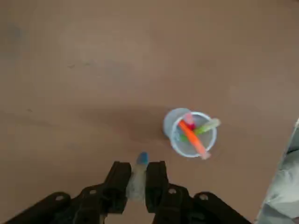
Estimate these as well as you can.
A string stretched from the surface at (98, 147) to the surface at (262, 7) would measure 50.2 centimetres.
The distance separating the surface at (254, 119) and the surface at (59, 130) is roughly 47.4 centimetres.
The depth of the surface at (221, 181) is 47.7 centimetres.
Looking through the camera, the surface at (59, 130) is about 40.4 centimetres away.
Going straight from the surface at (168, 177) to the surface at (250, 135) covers 23.8 centimetres.
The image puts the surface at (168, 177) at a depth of 45.5 centimetres.
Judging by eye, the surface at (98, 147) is 42.1 centimetres from the camera.
